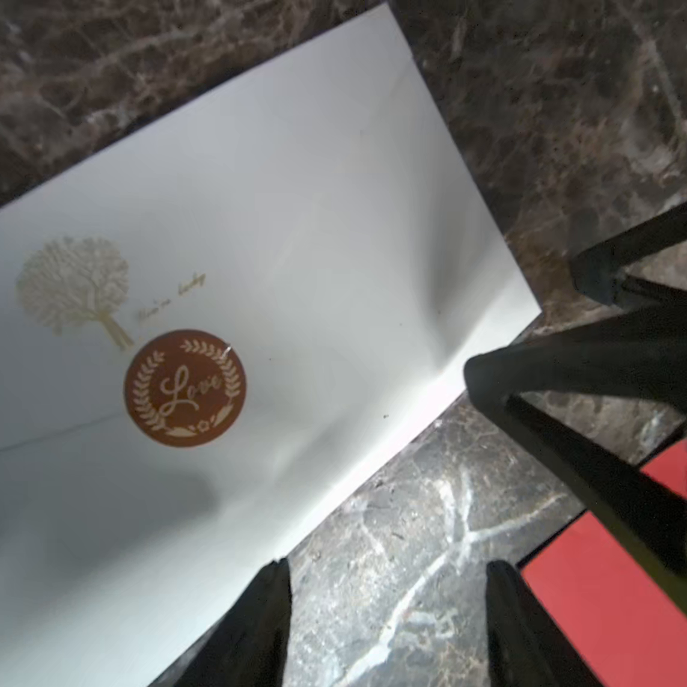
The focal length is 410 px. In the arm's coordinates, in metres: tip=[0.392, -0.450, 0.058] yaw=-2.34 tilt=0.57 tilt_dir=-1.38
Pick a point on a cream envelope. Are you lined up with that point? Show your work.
Cream envelope: at (38, 539)
Where the gripper would land: (340, 518)
Gap right in the picture ≈ -0.078 m
Gap up in the picture ≈ 0.006 m (measured parallel to the ground, though from here the point appears below the landing spot)
Picture right, in the arm's axes = (cos(yaw), sin(yaw)) = (cos(-2.34), sin(-2.34)) = (-0.696, -0.718)
Picture up, in the arm's axes = (-sin(yaw), cos(yaw)) = (0.718, -0.696)
Move = gap right × picture right + gap up × picture up = -0.078 × (-0.696, -0.718) + 0.006 × (0.718, -0.696) = (0.059, 0.052) m
Target = tip + move = (0.392, -0.450) + (0.059, 0.052) = (0.451, -0.398) m
Distance to move = √(0.059² + 0.052²) = 0.079 m
Lined up (within 0.02 m)? 0.079 ≥ 0.02, so no
